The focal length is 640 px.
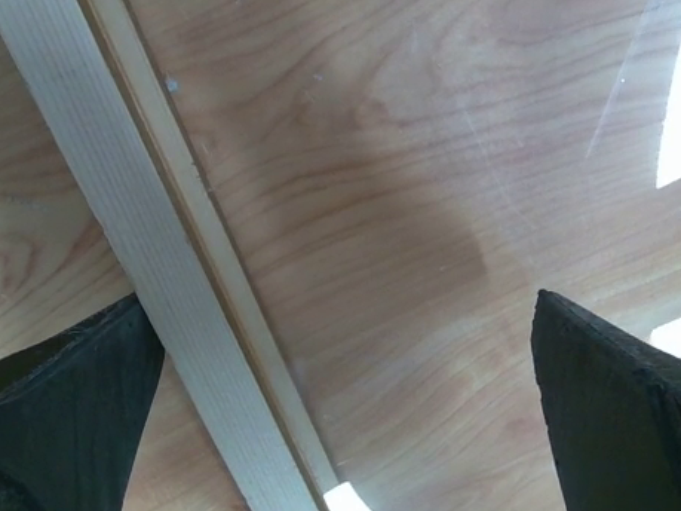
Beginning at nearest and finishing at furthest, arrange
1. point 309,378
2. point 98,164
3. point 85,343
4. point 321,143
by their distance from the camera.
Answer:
point 85,343
point 98,164
point 321,143
point 309,378

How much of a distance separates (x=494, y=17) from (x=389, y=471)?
124mm

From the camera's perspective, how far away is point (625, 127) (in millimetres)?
158

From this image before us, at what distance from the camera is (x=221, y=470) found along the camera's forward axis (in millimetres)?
174

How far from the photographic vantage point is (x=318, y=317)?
0.534 ft

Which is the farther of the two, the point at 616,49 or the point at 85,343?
the point at 616,49

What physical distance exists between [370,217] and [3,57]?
0.09 m

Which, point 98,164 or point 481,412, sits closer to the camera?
point 98,164

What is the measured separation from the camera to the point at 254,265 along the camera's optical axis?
15.5 cm

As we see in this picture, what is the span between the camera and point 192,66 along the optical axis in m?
0.14

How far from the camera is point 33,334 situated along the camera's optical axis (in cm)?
15.2

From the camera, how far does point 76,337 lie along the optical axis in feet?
0.36

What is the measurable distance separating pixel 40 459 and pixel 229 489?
0.308 ft

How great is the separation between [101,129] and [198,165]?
0.081 feet

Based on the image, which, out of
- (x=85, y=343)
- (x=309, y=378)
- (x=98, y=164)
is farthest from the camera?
(x=309, y=378)

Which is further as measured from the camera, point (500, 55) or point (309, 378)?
point (309, 378)

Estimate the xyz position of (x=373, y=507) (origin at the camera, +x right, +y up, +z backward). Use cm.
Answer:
(0.9, -7.2, -18.6)

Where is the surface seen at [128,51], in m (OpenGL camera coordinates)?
(-0.045, 0.043, -0.134)

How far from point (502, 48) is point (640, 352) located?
7.7cm

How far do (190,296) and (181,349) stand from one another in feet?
0.04

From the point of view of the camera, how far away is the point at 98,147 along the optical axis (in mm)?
126

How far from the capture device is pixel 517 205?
161mm

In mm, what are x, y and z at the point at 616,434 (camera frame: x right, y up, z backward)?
(45, -29, -104)
